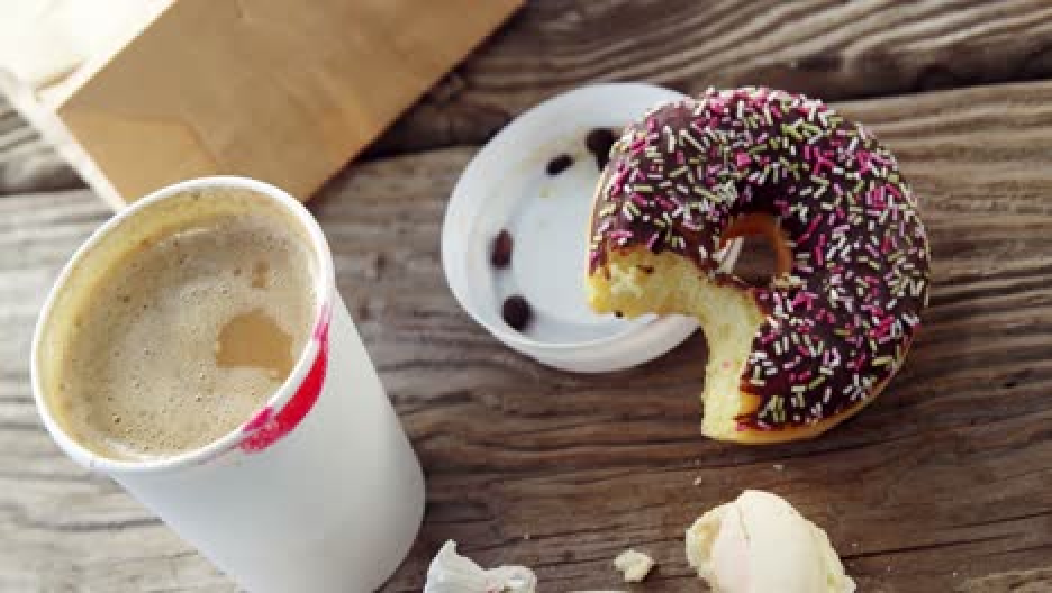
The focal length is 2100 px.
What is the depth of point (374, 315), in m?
0.639
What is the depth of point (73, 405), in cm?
53.2
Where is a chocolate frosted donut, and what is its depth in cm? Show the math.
Position in the image: (808, 227)
Edge pixels: (655, 111), (875, 394)
Apparent size = √((875 − 655)² + (394 − 111)²) = 358 px
True size ≈ 9.8 cm
Depth = focal length × true size ÷ apparent size = 2100 × 9.8 ÷ 358 = 57.5 cm
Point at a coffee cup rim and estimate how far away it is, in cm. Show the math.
Position in the image: (273, 400)
Edge pixels: (68, 454), (300, 203)
Apparent size = √((300 − 68)² + (454 − 203)²) = 342 px
True size ≈ 8.3 cm
Depth = focal length × true size ÷ apparent size = 2100 × 8.3 ÷ 342 = 51.0 cm
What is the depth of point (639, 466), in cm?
59.1
